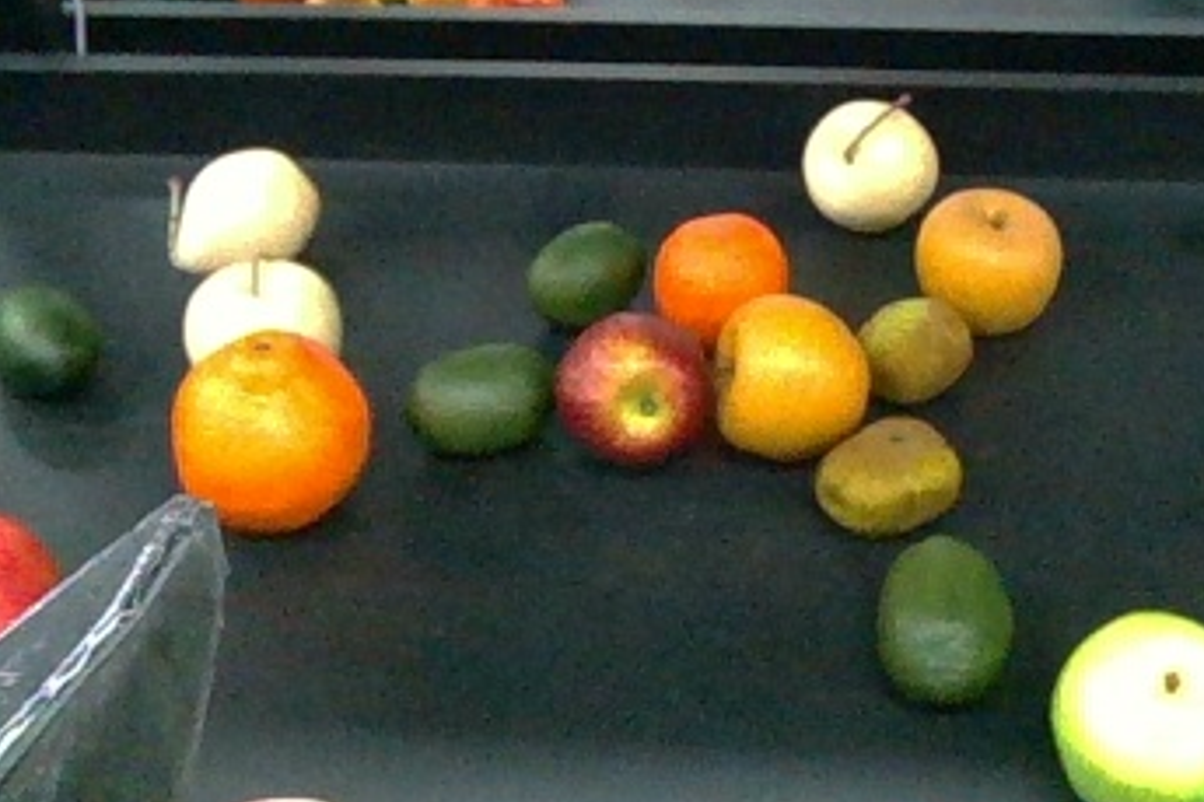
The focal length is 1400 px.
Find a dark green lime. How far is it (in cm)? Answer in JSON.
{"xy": [939, 611], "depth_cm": 58.8}
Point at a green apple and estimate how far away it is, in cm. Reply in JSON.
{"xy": [1167, 716], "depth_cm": 51.6}
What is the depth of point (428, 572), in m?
0.666
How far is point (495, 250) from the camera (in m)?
0.910
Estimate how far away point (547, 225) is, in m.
0.935
